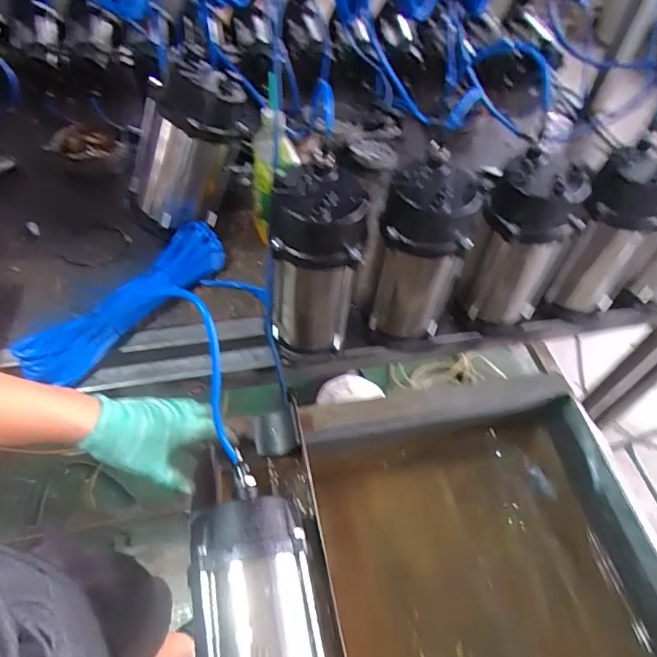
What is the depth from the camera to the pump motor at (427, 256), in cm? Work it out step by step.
Opposite edges: (442, 154), (387, 339)
Physical size across the line of sight ≈ 27.0 cm
Size in the image = √((442 - 387)² + (339 - 154)²) = 193 px
Focal length ≈ 460 px
Depth = focal length × physical size / size in the image = 460 × 27.0 / 193 = 64.4 cm
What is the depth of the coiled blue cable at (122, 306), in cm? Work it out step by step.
Opposite edges: (25, 378), (220, 243)
Physical size across the line of sight ≈ 37.4 cm
Size in the image = √((220 - 25)² + (378 - 243)²) = 237 px
Depth = focal length × physical size / size in the image = 460 × 37.4 / 237 = 72.6 cm
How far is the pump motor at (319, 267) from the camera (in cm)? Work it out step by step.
Opposite edges: (327, 155), (315, 354)
Physical size across the line of sight ≈ 27.3 cm
Size in the image = √((327 - 315)² + (354 - 155)²) = 199 px
Depth = focal length × physical size / size in the image = 460 × 27.3 / 199 = 63.1 cm
